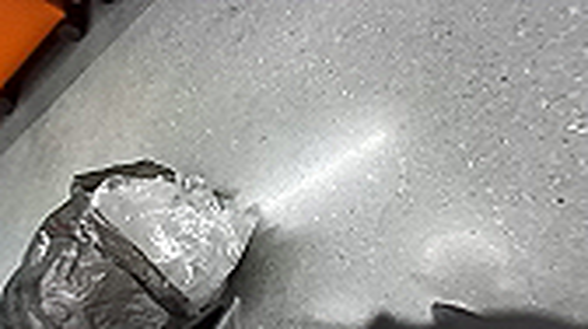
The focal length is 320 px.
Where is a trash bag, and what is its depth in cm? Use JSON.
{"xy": [134, 250], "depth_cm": 34.4}
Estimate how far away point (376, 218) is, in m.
0.421
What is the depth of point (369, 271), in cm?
40.7
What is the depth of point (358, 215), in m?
0.434
